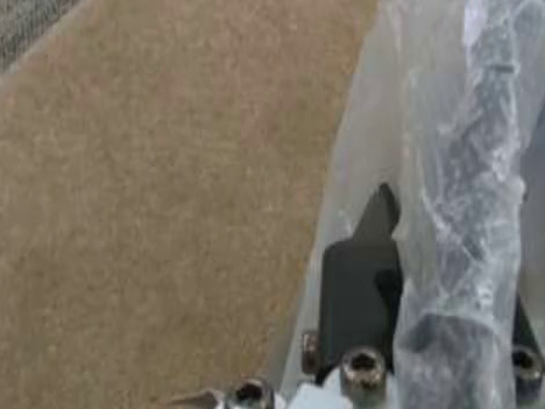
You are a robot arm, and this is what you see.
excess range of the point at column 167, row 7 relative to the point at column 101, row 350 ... 13cm.
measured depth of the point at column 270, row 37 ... 51cm.
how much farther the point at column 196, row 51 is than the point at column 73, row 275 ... 9cm.
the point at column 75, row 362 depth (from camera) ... 38cm.
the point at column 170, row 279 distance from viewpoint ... 41cm.
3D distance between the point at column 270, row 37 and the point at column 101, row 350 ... 25cm.
